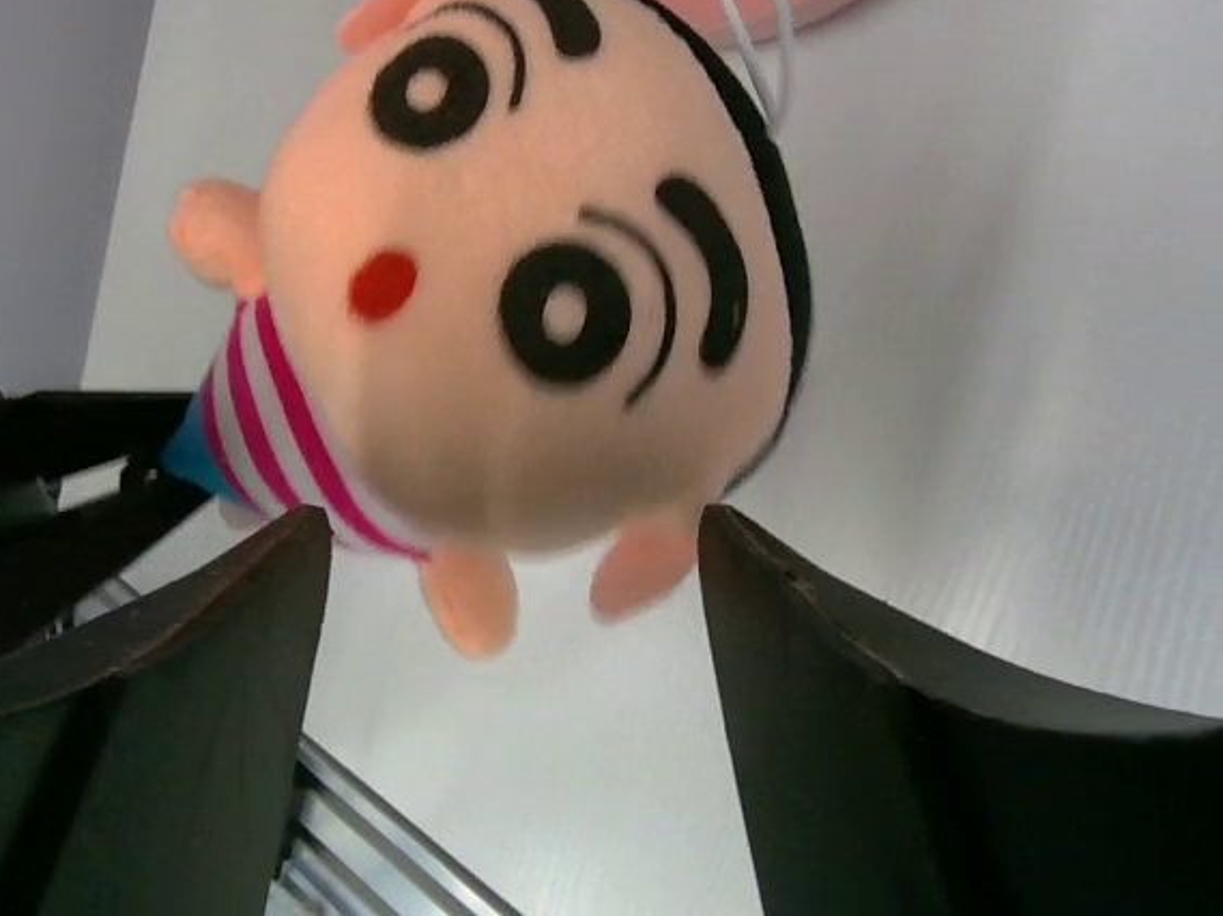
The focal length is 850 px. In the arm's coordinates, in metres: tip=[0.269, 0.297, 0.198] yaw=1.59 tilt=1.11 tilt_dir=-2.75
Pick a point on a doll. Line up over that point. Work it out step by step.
Doll: pixel (514, 261)
Going straight down, the gripper lands at: (524, 521)
Offset right in the image ≈ 0.012 m
Offset up in the image ≈ 0.042 m
Image right, in the arm's axes = (cos(yaw), sin(yaw)) = (cos(1.59), sin(1.59)) = (-0.019, 1.000)
Image up, in the arm's axes = (-sin(yaw), cos(yaw)) = (-1.000, -0.019)
Move = offset right × image right + offset up × image up = 0.012 × (-0.019, 1.000) + 0.042 × (-1.000, -0.019) = (-0.042, 0.011) m
New position = tip + move = (0.269, 0.297) + (-0.042, 0.011) = (0.227, 0.308) m
Distance to move = √((-0.042)² + 0.011²) = 0.043 m
Lined up before moving (within 0.02 m)? 0.043 ≥ 0.02, so no
